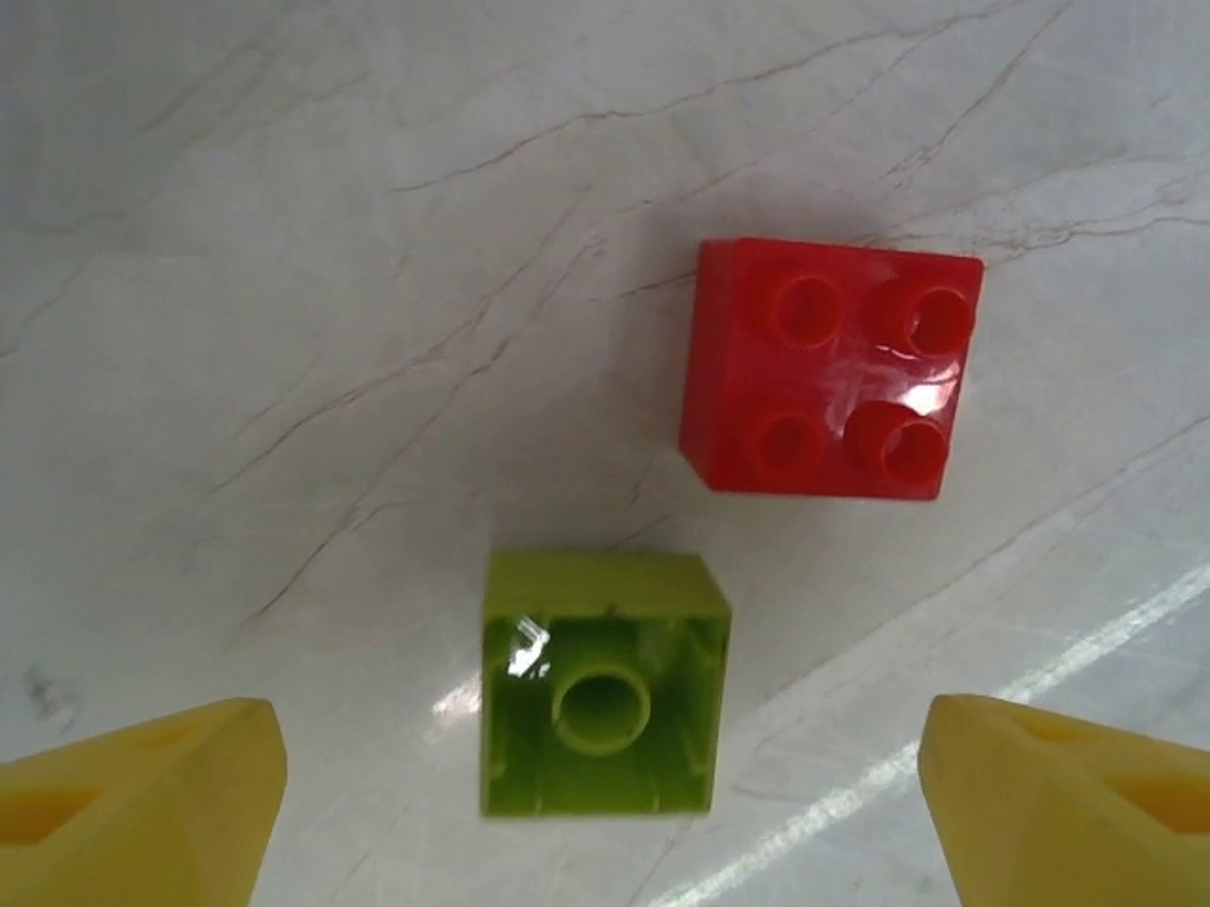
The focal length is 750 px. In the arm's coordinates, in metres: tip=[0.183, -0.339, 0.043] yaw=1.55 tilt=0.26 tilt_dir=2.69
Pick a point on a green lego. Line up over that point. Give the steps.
Green lego: at (602, 643)
Going straight down, the gripper lands at: (593, 703)
Error right in the image ≈ 0.001 m
Error up in the image ≈ 0.008 m
Image right, in the arm's axes = (cos(yaw), sin(yaw)) = (cos(1.55), sin(1.55)) = (0.021, 1.000)
Image up, in the arm's axes = (-sin(yaw), cos(yaw)) = (-1.000, 0.021)
Move = error right × image right + error up × image up = 0.001 × (0.021, 1.000) + 0.008 × (-1.000, 0.021) = (-0.008, 0.001) m
Target = tip + move = (0.183, -0.339) + (-0.008, 0.001) = (0.175, -0.338) m
Distance to move = √((-0.008)² + 0.001²) = 0.008 m
Lined up to begin with (within 0.02 m)? 0.008 < 0.02, so yes
